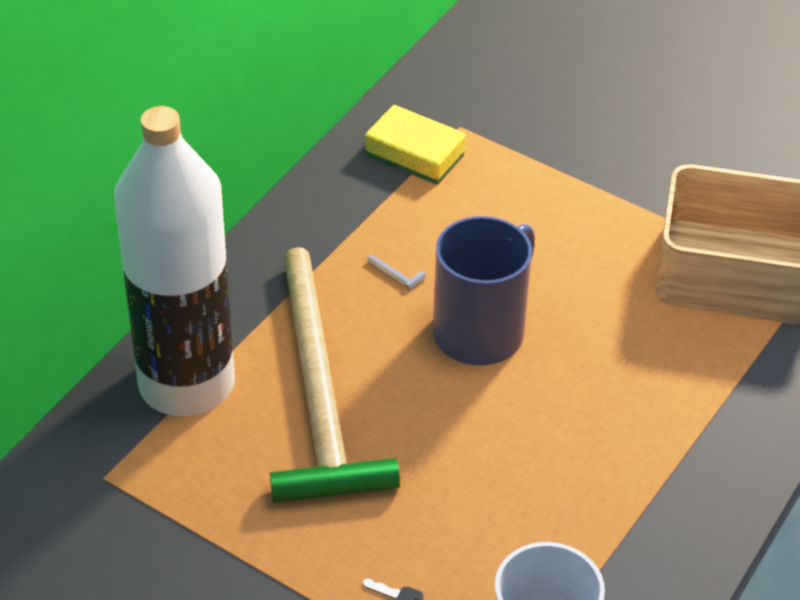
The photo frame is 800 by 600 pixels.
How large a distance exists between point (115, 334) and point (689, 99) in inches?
27.58

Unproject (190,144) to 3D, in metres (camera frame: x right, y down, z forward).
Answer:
(-0.238, -0.177, 2.091)

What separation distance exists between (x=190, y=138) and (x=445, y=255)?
0.50 meters

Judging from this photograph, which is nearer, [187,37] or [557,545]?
[557,545]

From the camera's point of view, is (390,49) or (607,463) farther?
(390,49)

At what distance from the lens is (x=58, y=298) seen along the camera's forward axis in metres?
1.97

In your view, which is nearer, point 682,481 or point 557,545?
point 557,545

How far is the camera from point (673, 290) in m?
1.75

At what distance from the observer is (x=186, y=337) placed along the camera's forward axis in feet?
5.18

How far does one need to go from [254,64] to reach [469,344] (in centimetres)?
60.9

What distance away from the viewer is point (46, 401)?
80.17 inches

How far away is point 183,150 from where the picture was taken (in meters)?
1.48

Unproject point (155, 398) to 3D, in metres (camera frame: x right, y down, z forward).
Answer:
(-0.219, 0.088, 1.646)

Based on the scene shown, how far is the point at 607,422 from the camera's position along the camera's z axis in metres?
1.66

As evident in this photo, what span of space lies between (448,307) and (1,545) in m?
0.44

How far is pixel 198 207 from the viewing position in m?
1.49

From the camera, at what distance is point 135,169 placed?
148.3cm
